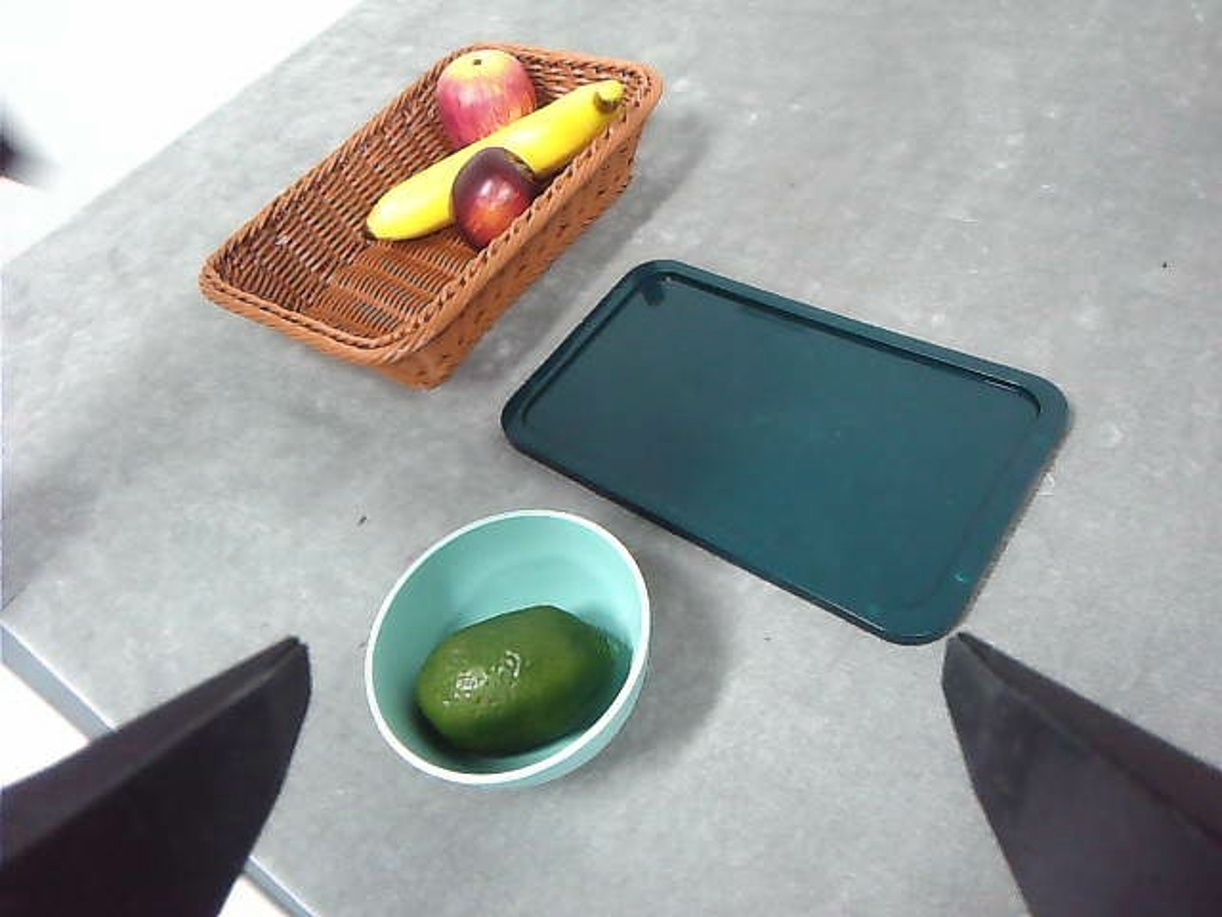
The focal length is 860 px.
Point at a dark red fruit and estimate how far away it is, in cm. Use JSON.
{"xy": [493, 188], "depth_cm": 53.4}
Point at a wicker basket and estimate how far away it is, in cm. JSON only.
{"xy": [346, 287], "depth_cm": 59.5}
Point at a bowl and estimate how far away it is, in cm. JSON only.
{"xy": [487, 566], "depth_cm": 40.0}
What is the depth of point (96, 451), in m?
0.56
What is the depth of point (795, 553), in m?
0.41
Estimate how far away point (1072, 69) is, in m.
0.59
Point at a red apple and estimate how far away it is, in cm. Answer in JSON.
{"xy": [482, 90], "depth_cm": 58.7}
